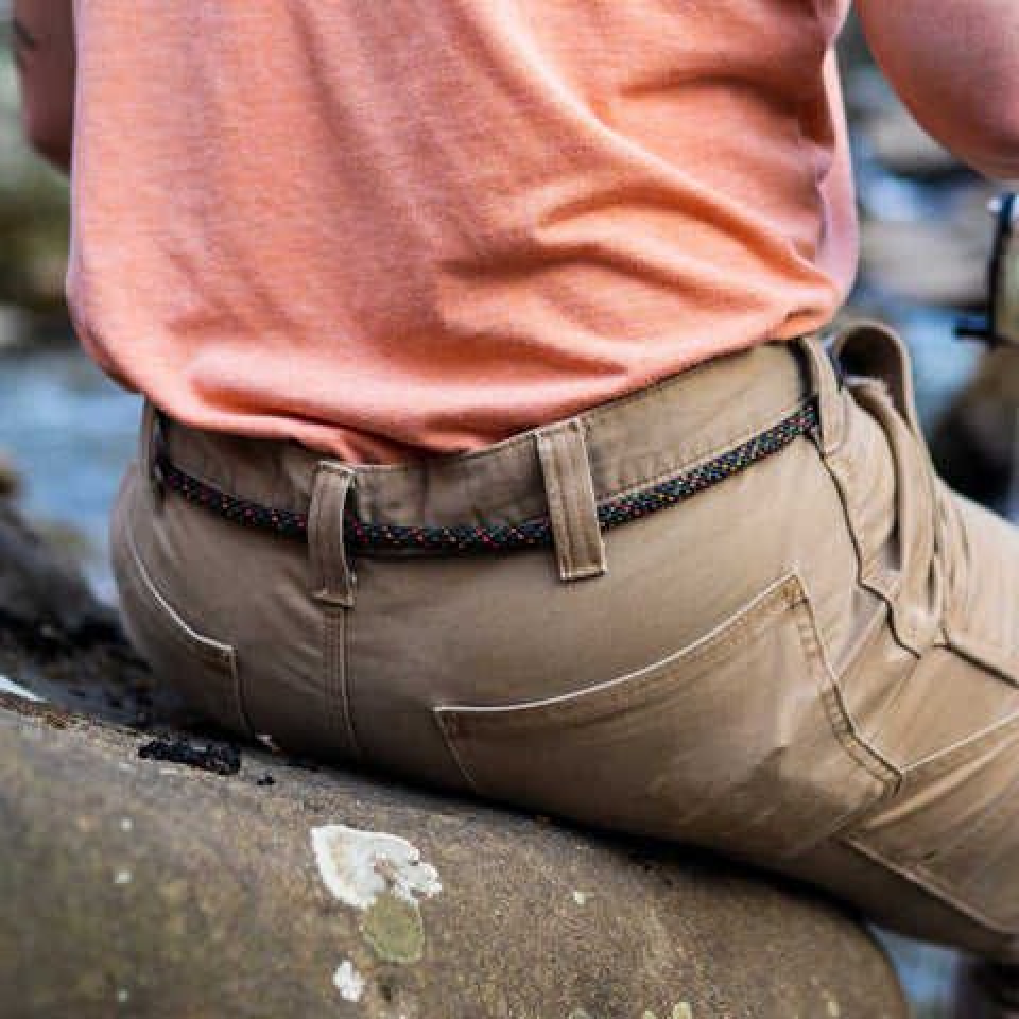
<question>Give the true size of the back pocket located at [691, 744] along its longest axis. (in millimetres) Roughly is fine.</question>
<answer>181</answer>
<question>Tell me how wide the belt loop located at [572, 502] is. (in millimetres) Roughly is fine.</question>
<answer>20</answer>
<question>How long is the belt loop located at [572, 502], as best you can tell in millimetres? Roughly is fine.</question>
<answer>68</answer>
